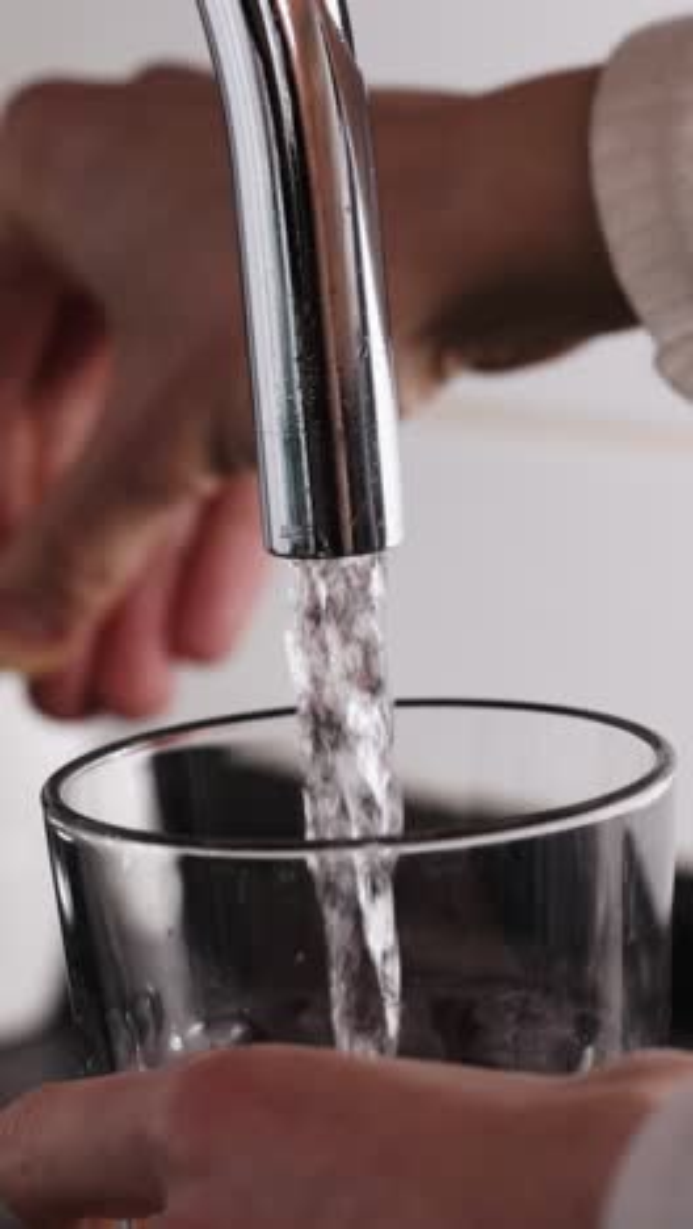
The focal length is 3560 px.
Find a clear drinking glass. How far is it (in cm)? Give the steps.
Position in the image: (465, 891)
Endpoints: (61, 896), (670, 881)
Size in the image = √((670 - 61)² + (896 - 881)²) = 609 px
Physical size ≈ 8.2 cm
Depth = focal length × physical size / size in the image = 3560 × 8.2 / 609 = 47.9 cm
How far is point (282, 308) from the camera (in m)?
0.457
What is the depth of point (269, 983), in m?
0.474
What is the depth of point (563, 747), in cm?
49.9
